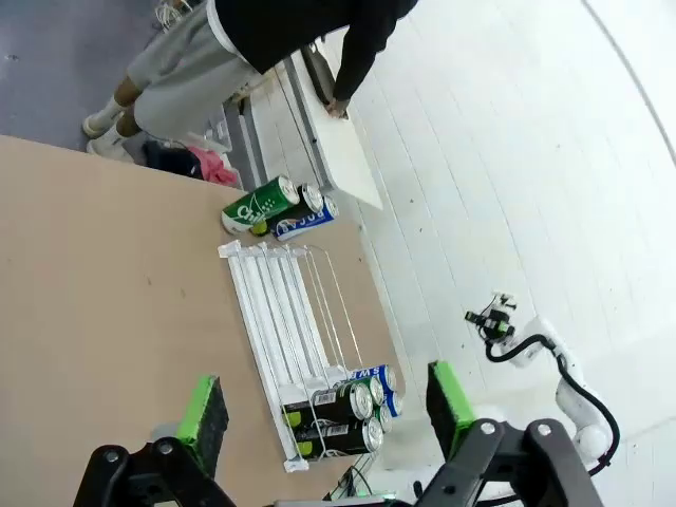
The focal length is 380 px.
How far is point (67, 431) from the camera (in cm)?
27.5
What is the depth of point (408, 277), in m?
2.128
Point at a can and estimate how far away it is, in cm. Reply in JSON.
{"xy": [273, 198], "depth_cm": 57.1}
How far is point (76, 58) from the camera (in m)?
1.289
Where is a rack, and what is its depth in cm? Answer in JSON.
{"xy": [294, 363], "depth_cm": 65.8}
